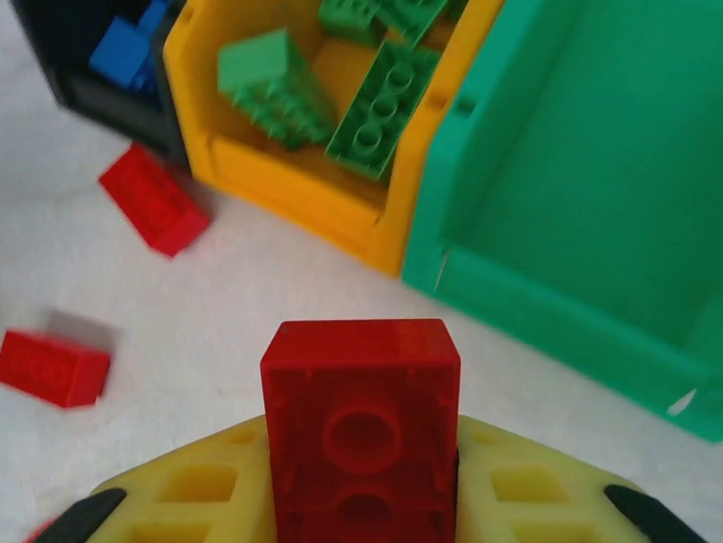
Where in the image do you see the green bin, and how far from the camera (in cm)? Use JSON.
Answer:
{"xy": [586, 170], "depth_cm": 19.5}

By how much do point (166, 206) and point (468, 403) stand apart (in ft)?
0.606

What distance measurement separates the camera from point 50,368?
24.9 centimetres

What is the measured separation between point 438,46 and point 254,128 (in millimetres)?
100

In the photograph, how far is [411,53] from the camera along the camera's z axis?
0.205m

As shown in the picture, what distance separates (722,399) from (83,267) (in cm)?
32.7

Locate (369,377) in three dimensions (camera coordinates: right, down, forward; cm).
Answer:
(0.2, 1.6, 6.8)

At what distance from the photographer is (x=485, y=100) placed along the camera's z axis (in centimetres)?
13.5

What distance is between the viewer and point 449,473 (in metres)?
0.068

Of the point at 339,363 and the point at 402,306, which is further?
the point at 402,306

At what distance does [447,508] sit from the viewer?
0.067 meters

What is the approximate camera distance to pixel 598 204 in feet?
0.627

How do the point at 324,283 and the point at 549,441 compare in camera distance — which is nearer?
the point at 549,441

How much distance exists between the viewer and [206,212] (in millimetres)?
260

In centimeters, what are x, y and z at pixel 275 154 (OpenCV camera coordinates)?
(-4.4, -6.4, 24.0)

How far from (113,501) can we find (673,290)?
20.1cm

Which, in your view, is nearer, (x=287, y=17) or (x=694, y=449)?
(x=694, y=449)

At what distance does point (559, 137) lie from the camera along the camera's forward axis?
7.88 inches
